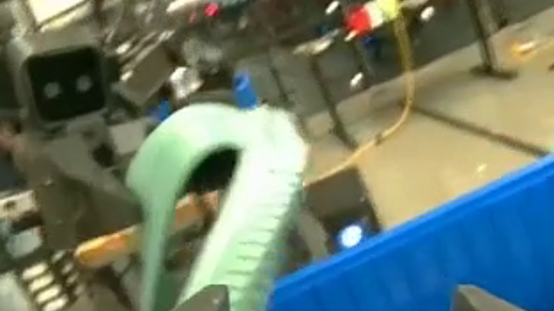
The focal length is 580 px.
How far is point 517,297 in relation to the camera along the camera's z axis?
0.573 meters

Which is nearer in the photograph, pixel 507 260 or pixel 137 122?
pixel 137 122

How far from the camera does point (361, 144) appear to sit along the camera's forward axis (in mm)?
4332

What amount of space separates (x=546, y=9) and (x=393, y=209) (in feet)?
9.651

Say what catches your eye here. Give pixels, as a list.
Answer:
- raised green slide (225, 207)

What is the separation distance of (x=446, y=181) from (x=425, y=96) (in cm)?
177.1

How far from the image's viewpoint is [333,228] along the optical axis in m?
2.181

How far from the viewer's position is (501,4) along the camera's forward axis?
4986 mm

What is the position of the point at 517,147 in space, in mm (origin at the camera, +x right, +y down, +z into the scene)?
(1344, -43, 3181)

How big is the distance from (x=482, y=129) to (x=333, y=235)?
6.301 ft

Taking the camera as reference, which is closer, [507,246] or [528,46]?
[507,246]

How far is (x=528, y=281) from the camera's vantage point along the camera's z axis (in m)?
0.571

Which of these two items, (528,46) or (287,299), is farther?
(528,46)

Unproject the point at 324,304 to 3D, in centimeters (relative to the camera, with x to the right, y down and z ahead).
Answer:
(4.7, 14.5, 54.9)

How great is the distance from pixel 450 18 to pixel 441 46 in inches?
9.47

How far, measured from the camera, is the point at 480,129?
12.090ft

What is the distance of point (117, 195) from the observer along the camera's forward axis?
12.90 inches

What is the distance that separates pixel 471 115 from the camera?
398.4 cm
